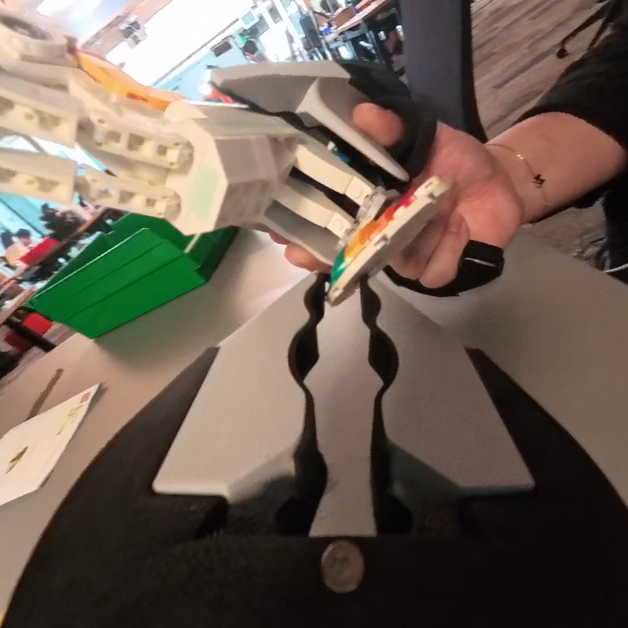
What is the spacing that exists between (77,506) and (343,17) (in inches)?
230.32

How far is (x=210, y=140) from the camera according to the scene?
101mm

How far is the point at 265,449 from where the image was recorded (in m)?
0.07

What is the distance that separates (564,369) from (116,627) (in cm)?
18.0

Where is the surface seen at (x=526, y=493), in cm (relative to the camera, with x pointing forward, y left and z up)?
(6.0, -3.7, -3.1)

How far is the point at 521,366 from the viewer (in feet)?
0.57

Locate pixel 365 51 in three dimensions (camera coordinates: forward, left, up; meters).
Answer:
(4.566, -0.662, 3.269)

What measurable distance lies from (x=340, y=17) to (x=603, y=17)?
3401mm

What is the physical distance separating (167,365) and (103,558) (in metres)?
0.37

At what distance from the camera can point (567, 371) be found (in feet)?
0.52

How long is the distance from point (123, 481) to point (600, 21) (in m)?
3.53

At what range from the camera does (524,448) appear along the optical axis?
0.219 feet

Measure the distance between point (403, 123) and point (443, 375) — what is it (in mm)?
129

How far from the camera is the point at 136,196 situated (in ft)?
0.35

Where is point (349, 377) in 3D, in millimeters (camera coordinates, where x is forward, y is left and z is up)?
(238, -24, -42)

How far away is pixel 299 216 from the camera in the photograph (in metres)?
0.17

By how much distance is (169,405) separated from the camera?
82mm

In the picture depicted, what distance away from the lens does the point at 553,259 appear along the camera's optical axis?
0.680 ft
